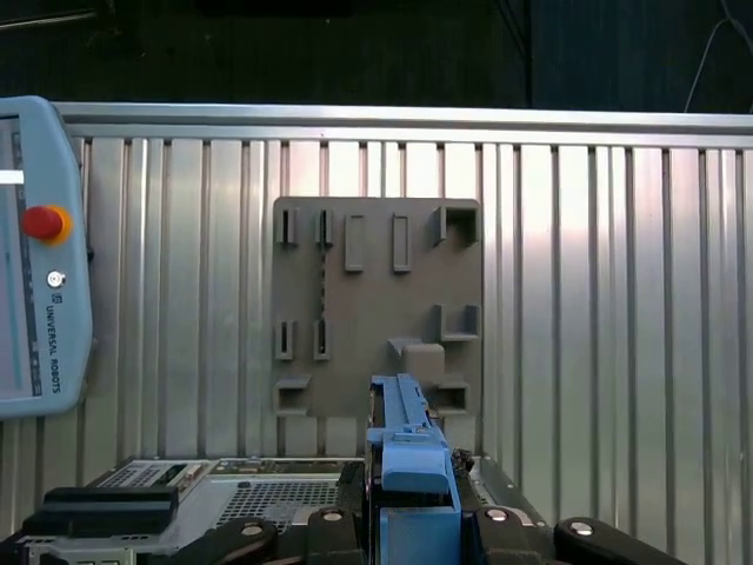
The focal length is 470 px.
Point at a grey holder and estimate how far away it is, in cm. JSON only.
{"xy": [378, 277], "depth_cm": 46.0}
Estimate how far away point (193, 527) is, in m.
0.313
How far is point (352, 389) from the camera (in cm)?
46.0
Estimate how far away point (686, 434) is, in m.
0.476
